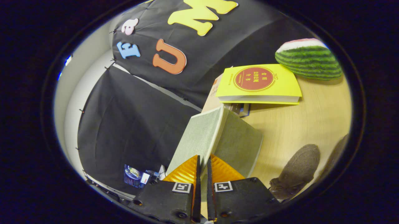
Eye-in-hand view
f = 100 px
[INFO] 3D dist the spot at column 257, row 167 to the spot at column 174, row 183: 0.245 m.
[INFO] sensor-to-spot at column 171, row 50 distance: 0.559 m.
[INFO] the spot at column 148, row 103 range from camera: 1.024 m.
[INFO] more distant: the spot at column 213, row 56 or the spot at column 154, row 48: The spot at column 154, row 48.
